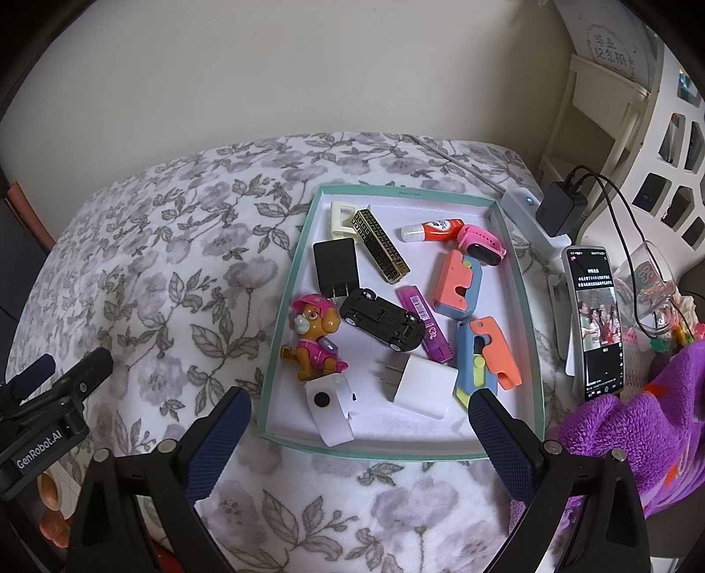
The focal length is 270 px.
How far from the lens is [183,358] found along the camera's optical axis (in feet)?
0.796

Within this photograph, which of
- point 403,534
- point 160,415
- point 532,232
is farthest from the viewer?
point 532,232

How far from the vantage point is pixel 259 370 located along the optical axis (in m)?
0.236

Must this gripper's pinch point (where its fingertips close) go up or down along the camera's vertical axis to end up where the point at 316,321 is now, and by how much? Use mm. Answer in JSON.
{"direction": "up", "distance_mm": 27}

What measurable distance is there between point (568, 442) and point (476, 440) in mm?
80

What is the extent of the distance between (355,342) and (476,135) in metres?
0.501

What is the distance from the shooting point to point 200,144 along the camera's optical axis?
1.551 feet

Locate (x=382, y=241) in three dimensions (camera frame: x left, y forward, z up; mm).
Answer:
(-24, 257, 67)

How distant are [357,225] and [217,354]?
0.194 m

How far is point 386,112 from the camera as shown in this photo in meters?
0.422

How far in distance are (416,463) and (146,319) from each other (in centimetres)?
34.3

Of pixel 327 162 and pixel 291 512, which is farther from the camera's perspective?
pixel 327 162

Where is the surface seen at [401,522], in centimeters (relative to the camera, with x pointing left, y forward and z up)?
(-3.5, 16.6, -16.9)

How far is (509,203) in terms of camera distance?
1.033ft

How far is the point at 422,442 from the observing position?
19.9 cm

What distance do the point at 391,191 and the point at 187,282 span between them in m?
0.280

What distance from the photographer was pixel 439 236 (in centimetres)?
28.5

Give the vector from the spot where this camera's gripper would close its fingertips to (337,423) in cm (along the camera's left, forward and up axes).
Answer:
(1.4, 3.1, -3.5)

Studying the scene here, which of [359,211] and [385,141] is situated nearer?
[359,211]

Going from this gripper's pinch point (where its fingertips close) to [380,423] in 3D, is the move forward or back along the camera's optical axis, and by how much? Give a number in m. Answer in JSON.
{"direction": "forward", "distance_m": 0.079}

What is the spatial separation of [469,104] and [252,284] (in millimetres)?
511

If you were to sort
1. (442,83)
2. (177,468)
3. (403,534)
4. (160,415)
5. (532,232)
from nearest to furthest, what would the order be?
(177,468) < (403,534) < (160,415) < (532,232) < (442,83)

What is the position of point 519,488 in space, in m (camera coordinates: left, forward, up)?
(-0.050, 0.059, -0.055)

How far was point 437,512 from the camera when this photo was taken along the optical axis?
168 mm

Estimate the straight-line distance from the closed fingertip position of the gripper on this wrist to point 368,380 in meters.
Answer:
0.100

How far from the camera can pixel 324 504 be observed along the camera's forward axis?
17.7 cm

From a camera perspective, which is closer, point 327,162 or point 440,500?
point 440,500
